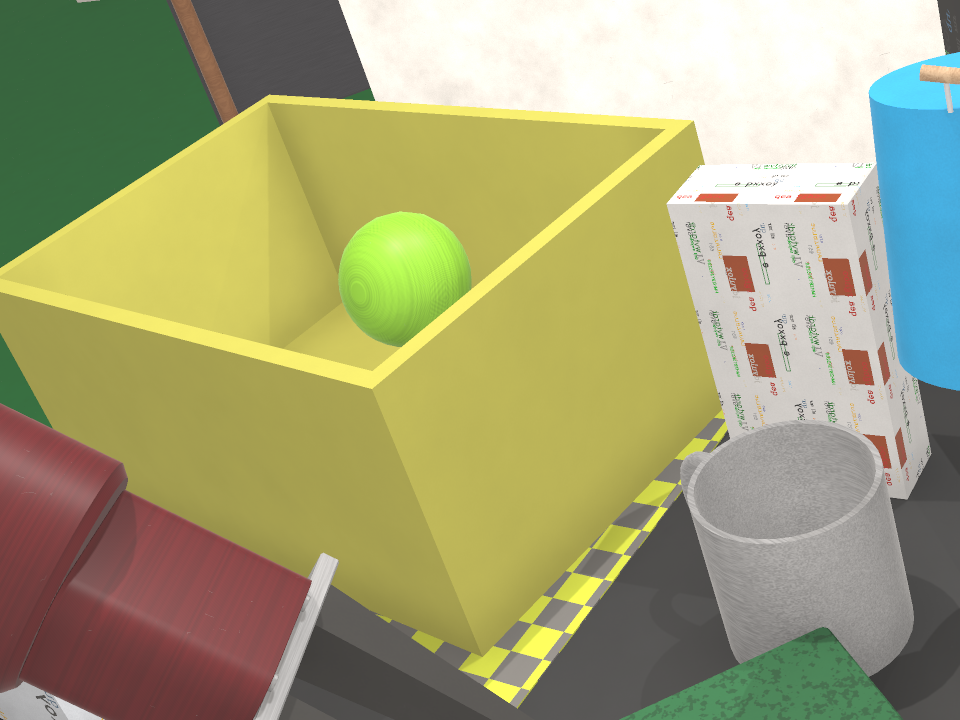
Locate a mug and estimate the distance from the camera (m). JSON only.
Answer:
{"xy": [810, 568], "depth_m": 0.643}

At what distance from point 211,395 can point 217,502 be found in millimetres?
105

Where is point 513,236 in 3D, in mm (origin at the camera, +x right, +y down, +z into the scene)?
(22, -80, 968)

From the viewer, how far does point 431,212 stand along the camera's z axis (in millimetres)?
1013

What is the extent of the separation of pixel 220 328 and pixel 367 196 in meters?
0.14

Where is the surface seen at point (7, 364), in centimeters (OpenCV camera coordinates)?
(-105.3, 1.0, 334.2)

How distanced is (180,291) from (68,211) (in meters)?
3.17

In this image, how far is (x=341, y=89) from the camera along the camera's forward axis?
2367 millimetres

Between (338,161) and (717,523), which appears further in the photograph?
(338,161)

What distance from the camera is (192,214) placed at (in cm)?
103.8

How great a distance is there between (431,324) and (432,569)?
4.93 inches

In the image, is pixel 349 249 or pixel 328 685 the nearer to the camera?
pixel 328 685

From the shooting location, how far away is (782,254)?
719 mm

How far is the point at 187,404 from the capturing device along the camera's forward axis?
830mm

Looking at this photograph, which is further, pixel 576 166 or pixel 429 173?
pixel 429 173

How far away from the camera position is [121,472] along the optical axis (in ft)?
1.32

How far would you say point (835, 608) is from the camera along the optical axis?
0.66 m

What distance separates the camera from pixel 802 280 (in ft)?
2.37
